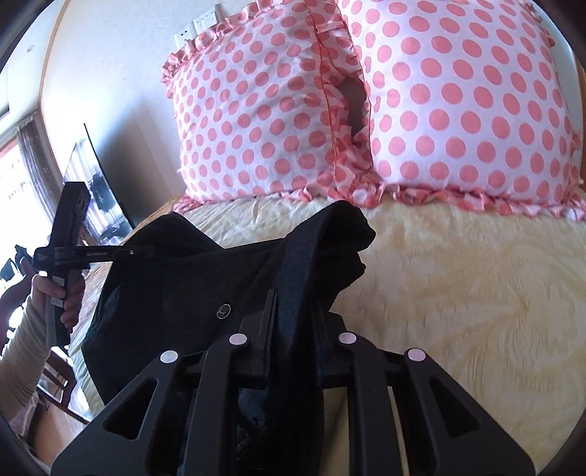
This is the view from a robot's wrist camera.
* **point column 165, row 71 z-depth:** 17.2 inches
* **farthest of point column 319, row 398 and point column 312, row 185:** point column 312, row 185
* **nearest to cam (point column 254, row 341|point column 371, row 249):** point column 254, row 341
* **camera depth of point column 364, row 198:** 11.7 inches
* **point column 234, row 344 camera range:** 2.8 inches
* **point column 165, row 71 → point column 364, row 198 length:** 25.3 inches
